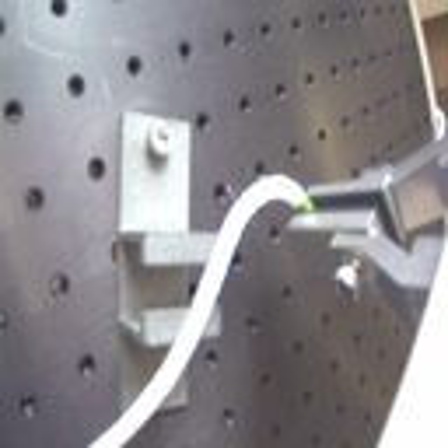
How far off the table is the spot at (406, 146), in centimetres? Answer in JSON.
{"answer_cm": 0.0}
